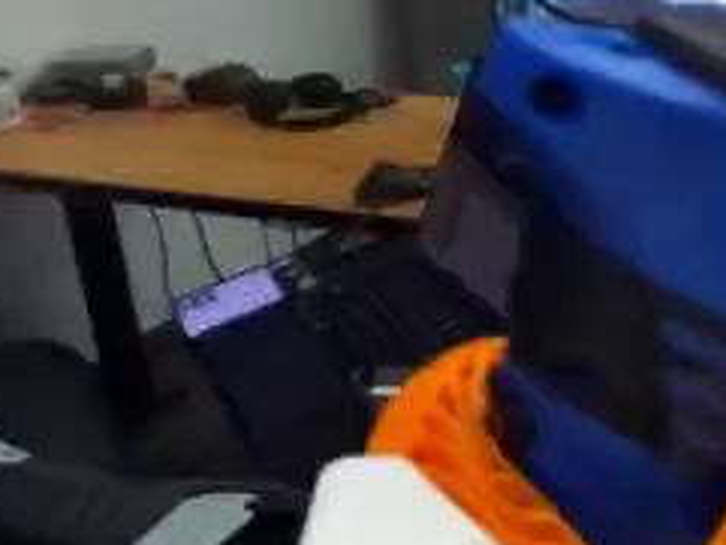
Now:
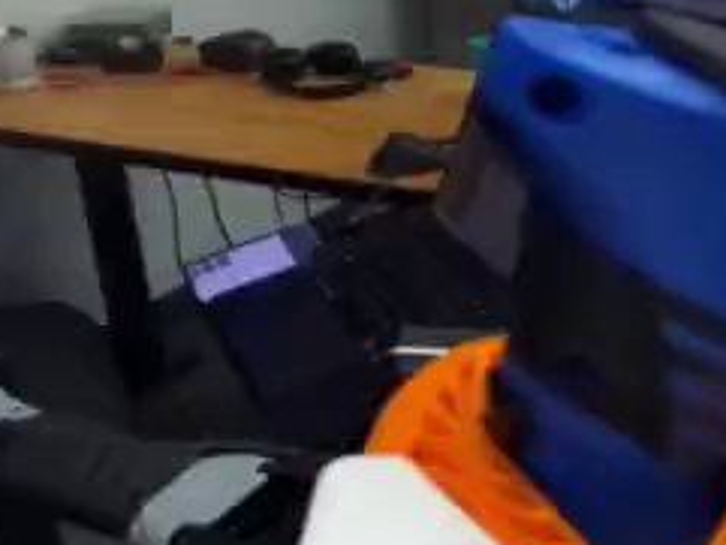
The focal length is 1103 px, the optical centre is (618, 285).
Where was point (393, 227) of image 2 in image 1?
[379, 257]
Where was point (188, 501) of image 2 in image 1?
[177, 539]
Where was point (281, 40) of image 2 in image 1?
[265, 74]
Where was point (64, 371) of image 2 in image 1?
[54, 415]
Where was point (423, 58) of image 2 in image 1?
[405, 87]
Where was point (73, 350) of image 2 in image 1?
[63, 391]
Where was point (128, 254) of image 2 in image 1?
[116, 291]
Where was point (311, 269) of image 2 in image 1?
[299, 301]
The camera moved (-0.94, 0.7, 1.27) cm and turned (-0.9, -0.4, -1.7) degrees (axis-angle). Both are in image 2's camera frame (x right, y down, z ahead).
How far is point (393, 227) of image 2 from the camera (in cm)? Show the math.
In image 1: (379, 257)
Lens distortion: small
With the camera's turn undone = (379, 257) rotated by (0.9, 0.4, 1.7) degrees = (388, 233)
Disparity in y = 233 - 227 = 6 px, too small to triangulate
Depth by eye ≈ 118.0 cm
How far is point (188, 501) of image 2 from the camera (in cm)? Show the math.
In image 1: (177, 539)
Lens distortion: small
With the camera's turn undone = (177, 539) rotated by (0.9, 0.4, 1.7) degrees = (180, 507)
Disparity in x = 180 - 188 = -8 px, too small to triangulate
Depth by eye ≈ 41.7 cm
